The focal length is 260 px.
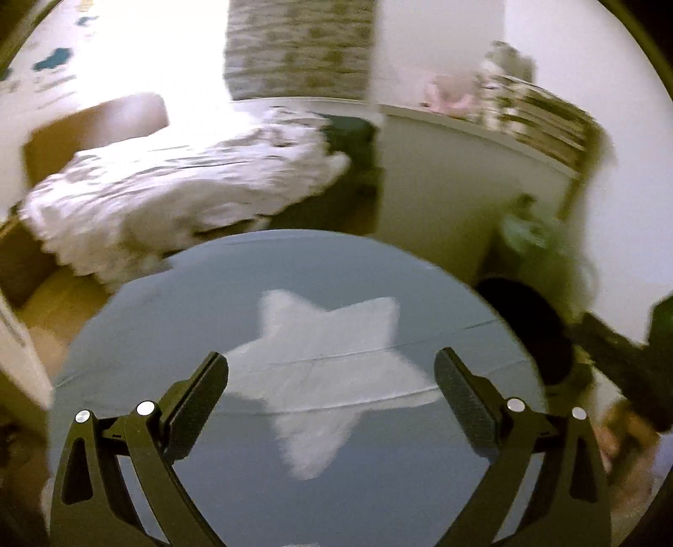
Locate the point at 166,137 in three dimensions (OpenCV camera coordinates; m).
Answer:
(-1.345, -1.190, 1.585)

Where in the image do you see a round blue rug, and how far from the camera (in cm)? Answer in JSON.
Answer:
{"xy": [177, 337], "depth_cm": 24.1}

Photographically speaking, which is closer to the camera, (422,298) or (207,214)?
(422,298)

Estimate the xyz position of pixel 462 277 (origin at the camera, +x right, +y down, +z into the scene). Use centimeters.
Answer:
(43.8, -1.3, 77.8)

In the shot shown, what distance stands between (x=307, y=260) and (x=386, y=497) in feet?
0.972

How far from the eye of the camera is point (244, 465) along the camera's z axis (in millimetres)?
159

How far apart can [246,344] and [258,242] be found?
18.1 centimetres

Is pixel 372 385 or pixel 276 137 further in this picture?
pixel 276 137

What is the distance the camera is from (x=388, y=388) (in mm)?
223

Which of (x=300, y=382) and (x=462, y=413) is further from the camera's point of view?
(x=300, y=382)

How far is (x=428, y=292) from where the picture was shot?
324 mm

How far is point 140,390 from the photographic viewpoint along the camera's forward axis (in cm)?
18.6

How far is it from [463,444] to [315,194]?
929 mm

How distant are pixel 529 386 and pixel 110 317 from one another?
1.669 ft

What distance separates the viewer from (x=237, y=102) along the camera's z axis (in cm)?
169.0

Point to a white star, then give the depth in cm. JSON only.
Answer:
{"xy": [320, 362], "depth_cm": 24.1}

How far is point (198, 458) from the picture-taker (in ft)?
0.508

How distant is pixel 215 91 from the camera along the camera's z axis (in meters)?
1.661

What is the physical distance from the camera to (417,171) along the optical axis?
0.625 metres
